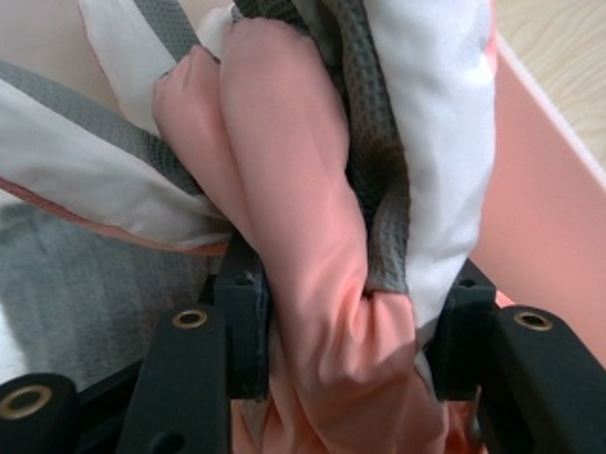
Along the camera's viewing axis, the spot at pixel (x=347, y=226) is 7.6 cm out.
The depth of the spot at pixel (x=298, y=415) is 8.6 cm.
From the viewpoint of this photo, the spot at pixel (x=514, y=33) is 39.3 cm away.
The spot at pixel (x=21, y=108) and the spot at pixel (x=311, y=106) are 5.9 cm apart.
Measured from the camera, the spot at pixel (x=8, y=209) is 19.1 cm away.
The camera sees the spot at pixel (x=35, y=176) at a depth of 8.4 cm.
